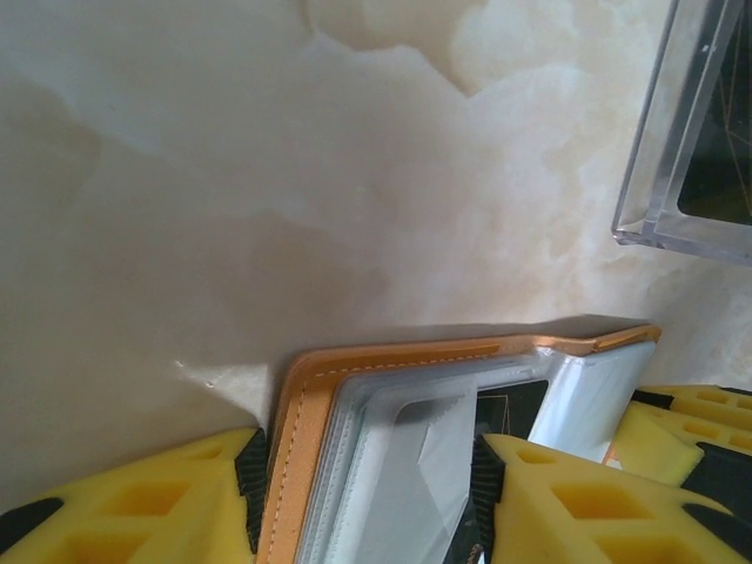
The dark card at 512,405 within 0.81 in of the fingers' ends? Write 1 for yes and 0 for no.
0
